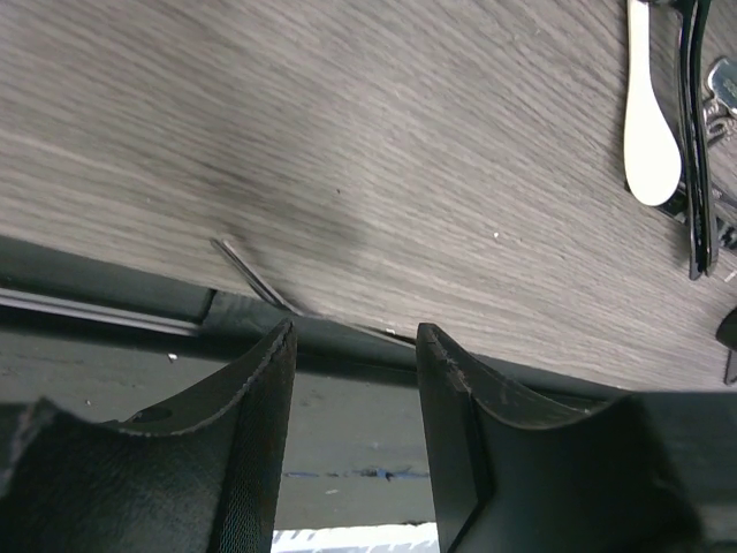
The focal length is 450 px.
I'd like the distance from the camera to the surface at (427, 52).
Looks like 13.9 centimeters.

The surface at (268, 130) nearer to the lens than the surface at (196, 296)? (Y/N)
Y.

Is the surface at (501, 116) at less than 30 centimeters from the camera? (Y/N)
Y.

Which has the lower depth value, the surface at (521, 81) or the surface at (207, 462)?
The surface at (207, 462) sits closer.

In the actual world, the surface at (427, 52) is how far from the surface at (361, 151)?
It comes to 3.6 centimeters.

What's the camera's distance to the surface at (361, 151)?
14.8 centimeters, roughly.

